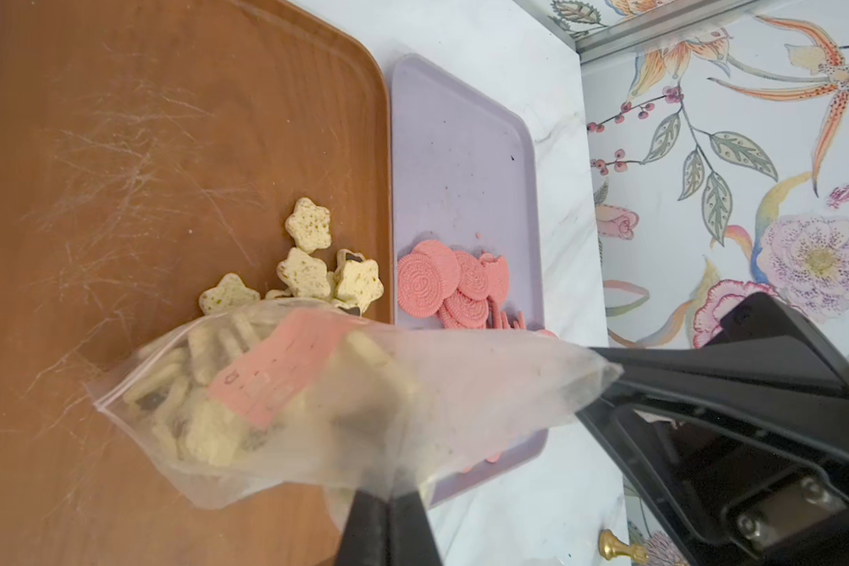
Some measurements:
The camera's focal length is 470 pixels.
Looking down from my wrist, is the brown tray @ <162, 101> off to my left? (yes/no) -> yes
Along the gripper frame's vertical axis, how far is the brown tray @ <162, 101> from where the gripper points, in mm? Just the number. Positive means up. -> +39
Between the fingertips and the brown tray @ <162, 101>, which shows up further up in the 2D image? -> the brown tray @ <162, 101>
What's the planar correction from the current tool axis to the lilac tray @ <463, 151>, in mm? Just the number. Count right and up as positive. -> [+64, -39]
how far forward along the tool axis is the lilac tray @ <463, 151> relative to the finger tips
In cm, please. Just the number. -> 33.5
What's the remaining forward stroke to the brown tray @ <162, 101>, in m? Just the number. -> 0.163
